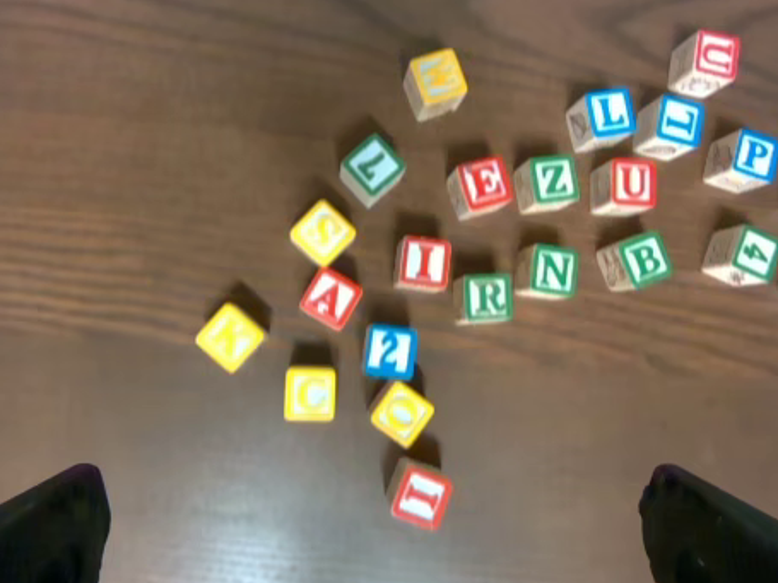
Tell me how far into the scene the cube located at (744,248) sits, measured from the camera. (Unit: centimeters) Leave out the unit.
36.3
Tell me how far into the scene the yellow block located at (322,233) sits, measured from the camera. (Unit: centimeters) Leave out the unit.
33.8
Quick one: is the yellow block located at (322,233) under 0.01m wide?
No
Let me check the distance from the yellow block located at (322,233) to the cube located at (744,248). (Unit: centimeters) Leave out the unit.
27.7
